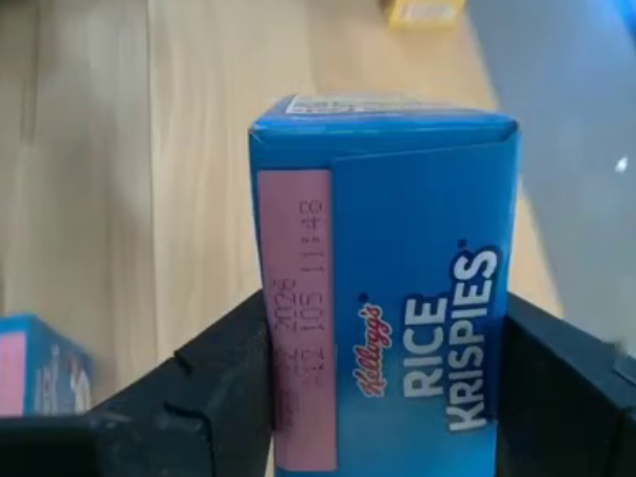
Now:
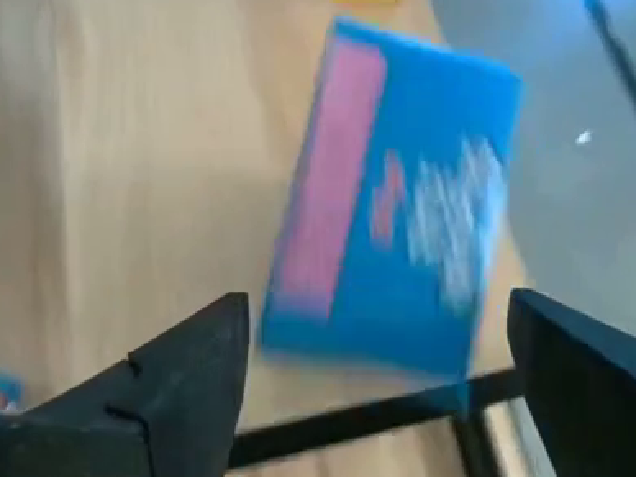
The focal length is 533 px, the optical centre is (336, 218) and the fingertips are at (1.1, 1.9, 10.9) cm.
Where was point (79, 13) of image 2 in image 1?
[170, 36]
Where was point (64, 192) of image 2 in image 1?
[153, 197]
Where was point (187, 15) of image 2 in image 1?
[261, 40]
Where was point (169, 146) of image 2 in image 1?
[241, 158]
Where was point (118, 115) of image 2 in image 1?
[199, 128]
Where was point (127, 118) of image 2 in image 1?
[206, 131]
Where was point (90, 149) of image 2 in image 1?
[175, 161]
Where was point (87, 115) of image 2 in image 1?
[174, 126]
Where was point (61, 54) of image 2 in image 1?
[154, 75]
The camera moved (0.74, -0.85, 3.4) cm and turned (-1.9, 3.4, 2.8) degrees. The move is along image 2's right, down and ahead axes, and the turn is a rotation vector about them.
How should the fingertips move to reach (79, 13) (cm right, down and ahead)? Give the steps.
In image 1: (170, 36)
Lens distortion: small
Corrected for the turn = (170, 36) rotated by (1.9, -3.4, -2.8) degrees = (123, 21)
Shift in x = 123 − 79 = 44 px
Pixels from centre = 123 − 336 = -213 px
Depth = (focal length × move right − pixels from centre × move ahead) / shift = (533 × 0.74 − (-213) × 3.4) / 44 = (394.42 − (-724.2)) / 44 = 1118.62 / 44 = 25.4 cm
Right of the camera = (x − centre x) × depth / focal length = (79 − 336) × 25.4 / 533 = -12.2 cm
Down from the camera = (y − centre y) × depth / focal length = (13 − 218) × 25.4 / 533 = -9.8 cm
From the fingertips = (right, down, depth) − fingertips = (-12.2, -9.8, 25.4) − (1.1, 1.9, 10.9) = (-13.3, -11.7, 14.5) cm
Would closing now pinch that exact spot? no
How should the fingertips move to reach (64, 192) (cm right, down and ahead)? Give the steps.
In image 1: (153, 197)
Lens distortion: small
Corrected for the turn = (153, 197) rotated by (1.9, -3.4, -2.8) degrees = (115, 189)
Shift in x = 115 − 64 = 51 px
Pixels from centre = 115 − 336 = -221 px
Depth = (focal length × move right − pixels from centre × move ahead) / shift = (533 × 0.74 − (-221) × 3.4) / 51 = (394.42 − (-751.4)) / 51 = 1145.82 / 51 = 22.5 cm
Right of the camera = (x − centre x) × depth / focal length = (64 − 336) × 22.5 / 533 = -11.5 cm
Down from the camera = (y − centre y) × depth / focal length = (192 − 218) × 22.5 / 533 = -1.1 cm
From the fingertips = (right, down, depth) − fingertips = (-11.5, -1.1, 22.5) − (1.1, 1.9, 10.9) = (-12.6, -3.0, 11.6) cm
Would closing now pinch that exact spot? no
